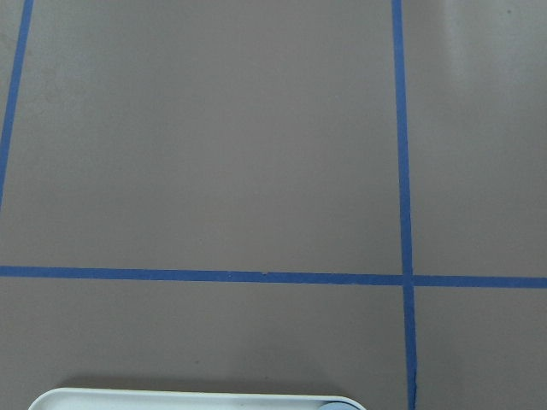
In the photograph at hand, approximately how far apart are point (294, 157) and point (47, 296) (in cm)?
27.2

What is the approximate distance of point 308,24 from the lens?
0.424 metres

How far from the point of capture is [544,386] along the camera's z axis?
0.353 meters

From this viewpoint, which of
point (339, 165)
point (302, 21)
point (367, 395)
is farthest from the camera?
point (302, 21)

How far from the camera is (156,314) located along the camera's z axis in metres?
0.372

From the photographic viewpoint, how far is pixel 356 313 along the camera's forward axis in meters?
0.369

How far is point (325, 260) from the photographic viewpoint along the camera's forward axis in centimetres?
37.8

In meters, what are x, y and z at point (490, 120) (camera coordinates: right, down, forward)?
(0.218, -0.088, 0.400)

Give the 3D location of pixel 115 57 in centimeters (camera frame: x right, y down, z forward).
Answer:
(-16.8, -15.9, 42.1)

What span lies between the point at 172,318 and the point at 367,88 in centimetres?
29.9

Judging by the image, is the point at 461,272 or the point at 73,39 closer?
the point at 461,272

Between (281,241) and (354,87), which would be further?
(354,87)

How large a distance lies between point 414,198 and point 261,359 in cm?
21.1

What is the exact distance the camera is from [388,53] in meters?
0.416

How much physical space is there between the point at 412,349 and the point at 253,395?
0.149 m

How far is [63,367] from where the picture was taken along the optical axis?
0.364m

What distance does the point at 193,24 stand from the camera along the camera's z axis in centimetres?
42.7

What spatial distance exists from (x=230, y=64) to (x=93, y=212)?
20.5cm

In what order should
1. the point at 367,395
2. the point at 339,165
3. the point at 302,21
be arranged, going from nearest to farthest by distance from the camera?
the point at 367,395, the point at 339,165, the point at 302,21

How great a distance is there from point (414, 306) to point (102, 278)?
29.4 centimetres

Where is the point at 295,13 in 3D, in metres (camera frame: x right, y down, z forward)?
(0.023, -0.209, 0.427)

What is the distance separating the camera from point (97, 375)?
36.3cm
